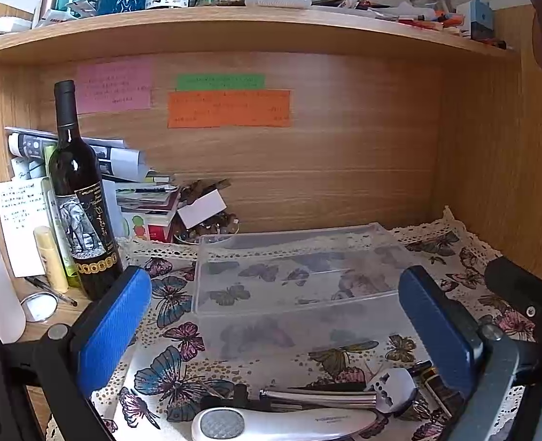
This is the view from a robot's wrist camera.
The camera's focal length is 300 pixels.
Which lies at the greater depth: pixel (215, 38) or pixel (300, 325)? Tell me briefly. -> Pixel (215, 38), I'd say.
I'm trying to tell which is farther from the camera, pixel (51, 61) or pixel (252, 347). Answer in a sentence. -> Pixel (51, 61) is farther.
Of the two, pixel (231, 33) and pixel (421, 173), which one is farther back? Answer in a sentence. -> The farther one is pixel (421, 173).
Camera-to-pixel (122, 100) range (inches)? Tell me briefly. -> 16.8 inches, roughly.
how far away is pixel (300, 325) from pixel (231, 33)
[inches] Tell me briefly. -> Straight line: 12.6 inches.
